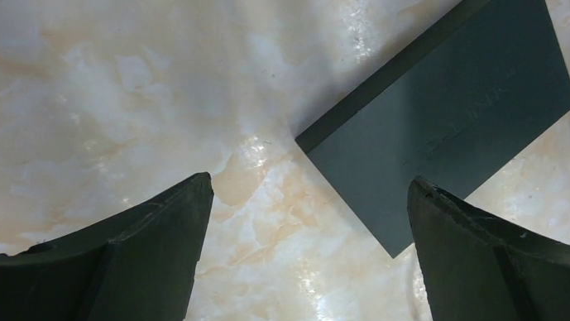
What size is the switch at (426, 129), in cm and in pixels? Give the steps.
Real size ≈ 15.7 cm
Edges: (343, 199), (552, 25)
Size in pixels = √((552 − 343)² + (199 − 25)²) = 272 px
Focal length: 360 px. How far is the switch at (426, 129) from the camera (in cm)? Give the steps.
Depth = focal length × real size ÷ size in pixels = 360 × 15.7 ÷ 272 = 20.8 cm
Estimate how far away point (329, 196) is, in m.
0.230
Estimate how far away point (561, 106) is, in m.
0.228
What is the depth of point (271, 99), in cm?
19.8
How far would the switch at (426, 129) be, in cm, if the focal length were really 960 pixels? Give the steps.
Depth = focal length × real size ÷ size in pixels = 960 × 15.7 ÷ 272 = 55.4 cm
